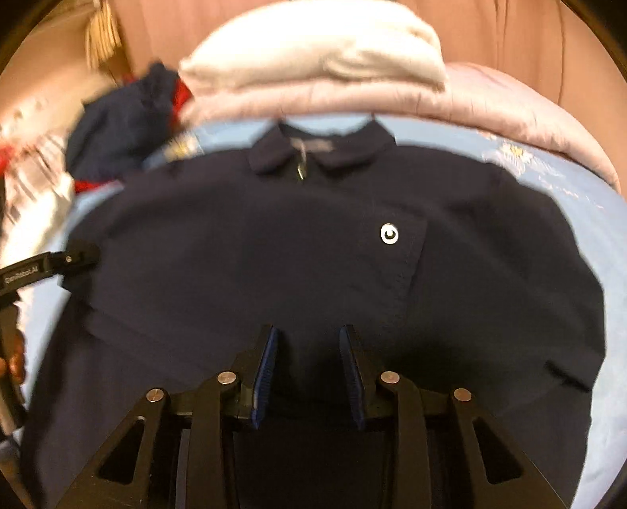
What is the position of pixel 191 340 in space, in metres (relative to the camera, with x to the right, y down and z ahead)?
(-0.071, 0.049, 0.124)

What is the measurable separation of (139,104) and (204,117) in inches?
5.31

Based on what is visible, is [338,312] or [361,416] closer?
[361,416]

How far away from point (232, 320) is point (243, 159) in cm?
14.6

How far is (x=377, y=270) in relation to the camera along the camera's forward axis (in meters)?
0.140

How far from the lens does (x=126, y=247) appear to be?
16.6cm

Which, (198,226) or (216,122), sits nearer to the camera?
(198,226)

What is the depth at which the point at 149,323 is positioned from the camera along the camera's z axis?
0.131m

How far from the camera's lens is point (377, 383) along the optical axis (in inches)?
3.00

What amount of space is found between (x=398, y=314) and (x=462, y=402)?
6.7 centimetres

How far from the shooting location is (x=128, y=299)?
0.461 ft

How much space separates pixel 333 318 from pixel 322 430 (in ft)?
0.196

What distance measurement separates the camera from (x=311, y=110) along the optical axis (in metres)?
0.348

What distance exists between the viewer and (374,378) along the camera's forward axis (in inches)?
3.16

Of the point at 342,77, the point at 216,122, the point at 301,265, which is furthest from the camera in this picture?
the point at 216,122

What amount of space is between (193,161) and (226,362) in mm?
198

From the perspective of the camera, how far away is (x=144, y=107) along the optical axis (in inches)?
11.24

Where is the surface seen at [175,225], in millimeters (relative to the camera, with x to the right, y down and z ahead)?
(-107, -24, 170)

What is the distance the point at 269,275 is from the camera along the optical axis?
0.482 feet

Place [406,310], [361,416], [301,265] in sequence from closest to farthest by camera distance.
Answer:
[361,416], [406,310], [301,265]

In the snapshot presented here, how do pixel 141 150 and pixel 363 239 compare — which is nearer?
pixel 363 239

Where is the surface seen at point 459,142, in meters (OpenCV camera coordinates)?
(0.202, -0.160, 0.273)

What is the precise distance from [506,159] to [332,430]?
1.198 ft
